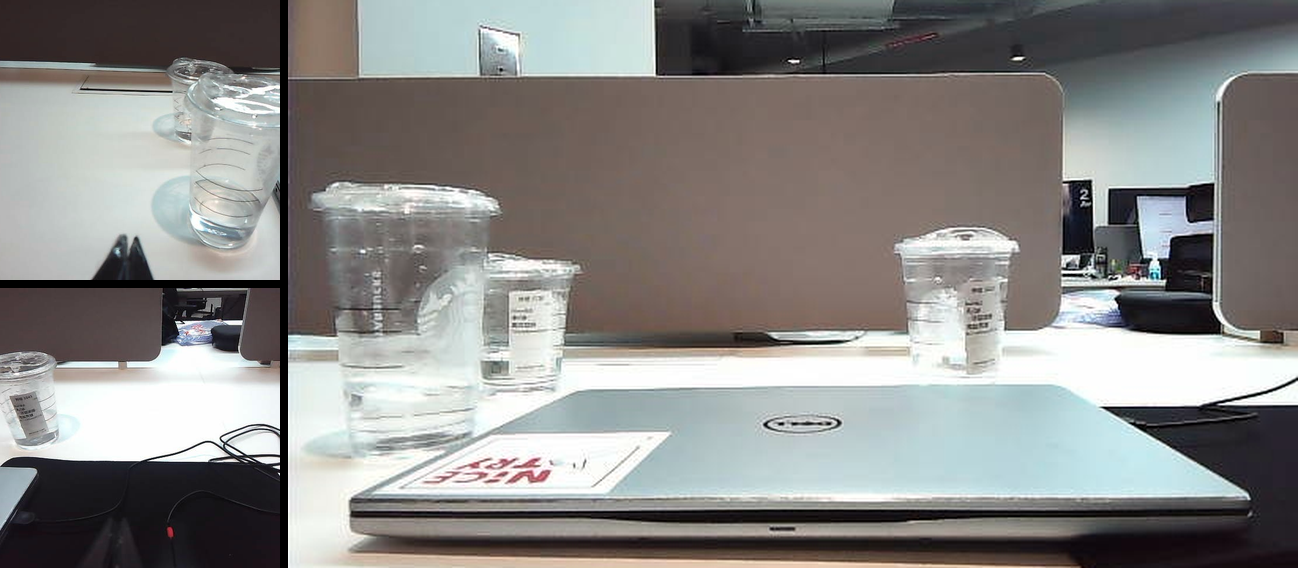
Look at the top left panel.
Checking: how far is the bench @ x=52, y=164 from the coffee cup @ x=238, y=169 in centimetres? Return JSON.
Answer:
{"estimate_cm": 26.1}
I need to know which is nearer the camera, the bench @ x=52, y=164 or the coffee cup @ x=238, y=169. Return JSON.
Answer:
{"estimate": "coffee cup"}
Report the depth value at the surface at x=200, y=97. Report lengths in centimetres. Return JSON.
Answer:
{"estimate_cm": 19.1}
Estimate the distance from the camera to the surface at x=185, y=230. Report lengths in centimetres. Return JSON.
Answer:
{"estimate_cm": 27.3}
